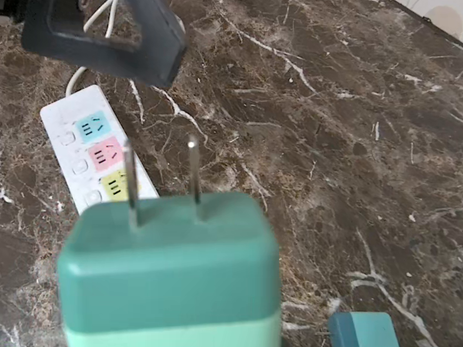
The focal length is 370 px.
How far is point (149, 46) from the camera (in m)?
0.11
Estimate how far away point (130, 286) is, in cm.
6.5
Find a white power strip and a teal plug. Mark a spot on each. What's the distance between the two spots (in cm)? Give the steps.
White power strip: pixel (83, 127), depth ≈ 43.1 cm
Teal plug: pixel (168, 266), depth ≈ 6.5 cm
Gap in the image plane ≈ 11.6 cm
Depth gap = 43.1 - 6.5 = 36.6 cm
Total distance = sqrt(gap in the image plane^2 + depth gap^2) = sqrt(11.6^2 + 36.6^2) = 38.4 cm
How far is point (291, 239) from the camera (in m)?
0.37
